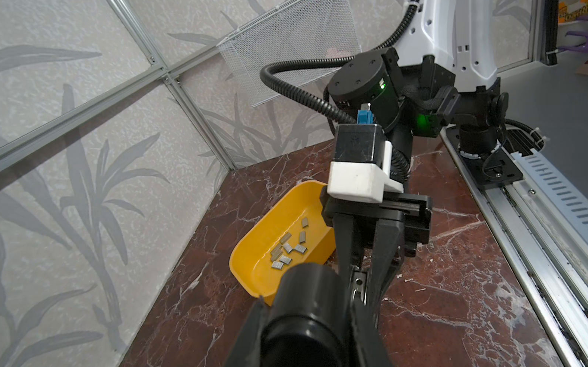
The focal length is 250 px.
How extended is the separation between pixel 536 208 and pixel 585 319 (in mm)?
153

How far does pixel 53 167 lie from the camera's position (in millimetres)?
545

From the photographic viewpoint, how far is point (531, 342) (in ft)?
0.897

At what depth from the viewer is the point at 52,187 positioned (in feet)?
1.758

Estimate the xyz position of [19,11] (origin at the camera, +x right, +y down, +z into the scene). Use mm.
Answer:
(-566, -334, 540)

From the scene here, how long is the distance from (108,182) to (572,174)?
927 millimetres

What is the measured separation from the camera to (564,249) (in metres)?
0.312

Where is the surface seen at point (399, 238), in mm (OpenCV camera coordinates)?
(88, 42, 203)

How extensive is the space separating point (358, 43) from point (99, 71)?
66.9cm

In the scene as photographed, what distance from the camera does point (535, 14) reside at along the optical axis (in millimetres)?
560

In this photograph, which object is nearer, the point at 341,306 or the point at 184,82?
the point at 341,306

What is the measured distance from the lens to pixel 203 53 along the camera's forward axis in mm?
761

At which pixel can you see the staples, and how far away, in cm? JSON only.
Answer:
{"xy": [288, 249], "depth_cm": 53.4}

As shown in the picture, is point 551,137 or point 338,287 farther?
point 551,137

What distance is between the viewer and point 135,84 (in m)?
0.708

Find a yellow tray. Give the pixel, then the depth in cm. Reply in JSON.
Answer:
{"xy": [258, 270], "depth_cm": 53.7}

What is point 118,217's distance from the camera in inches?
25.05

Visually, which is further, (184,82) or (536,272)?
(184,82)

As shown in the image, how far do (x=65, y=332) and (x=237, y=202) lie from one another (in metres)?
0.427
